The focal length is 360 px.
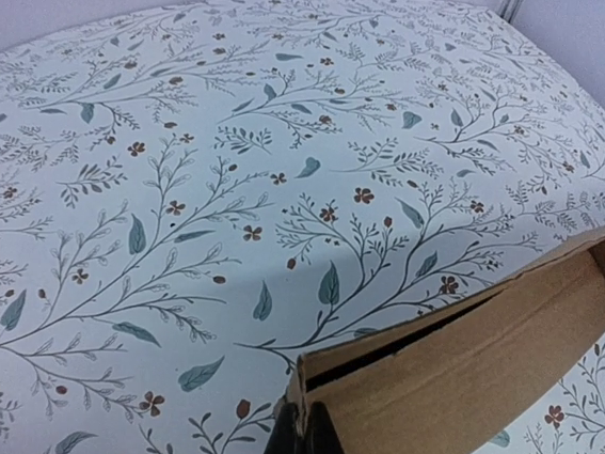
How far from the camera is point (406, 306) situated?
0.775 ft

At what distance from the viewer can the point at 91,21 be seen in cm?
43.3

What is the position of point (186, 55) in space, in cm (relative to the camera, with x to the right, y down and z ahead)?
(-13.6, -20.2, 38.0)

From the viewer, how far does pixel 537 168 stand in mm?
337

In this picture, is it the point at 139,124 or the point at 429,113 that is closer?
the point at 139,124

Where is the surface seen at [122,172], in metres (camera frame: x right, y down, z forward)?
(-0.150, -0.046, 0.275)

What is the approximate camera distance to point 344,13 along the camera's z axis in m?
0.487

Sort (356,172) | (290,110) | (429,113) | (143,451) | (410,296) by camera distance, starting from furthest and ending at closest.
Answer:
1. (429,113)
2. (290,110)
3. (356,172)
4. (410,296)
5. (143,451)

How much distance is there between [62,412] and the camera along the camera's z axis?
17.0 cm

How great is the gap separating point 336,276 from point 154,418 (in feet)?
0.487

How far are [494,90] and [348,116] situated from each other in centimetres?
23.5

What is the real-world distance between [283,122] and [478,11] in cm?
59.2

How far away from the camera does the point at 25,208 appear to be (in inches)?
9.66

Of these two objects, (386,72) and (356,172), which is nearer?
(356,172)

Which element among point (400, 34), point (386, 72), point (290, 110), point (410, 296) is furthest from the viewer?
point (400, 34)

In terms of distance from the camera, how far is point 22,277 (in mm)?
214

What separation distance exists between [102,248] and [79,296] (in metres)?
0.040

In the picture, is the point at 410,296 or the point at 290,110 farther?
the point at 290,110

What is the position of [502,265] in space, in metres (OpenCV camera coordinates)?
(0.160, 0.030, 0.262)

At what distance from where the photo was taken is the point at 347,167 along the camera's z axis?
0.988ft

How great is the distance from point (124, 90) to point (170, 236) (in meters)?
0.201

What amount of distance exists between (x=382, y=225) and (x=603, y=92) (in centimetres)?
61.4

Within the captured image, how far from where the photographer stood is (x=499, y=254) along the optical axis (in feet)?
0.878
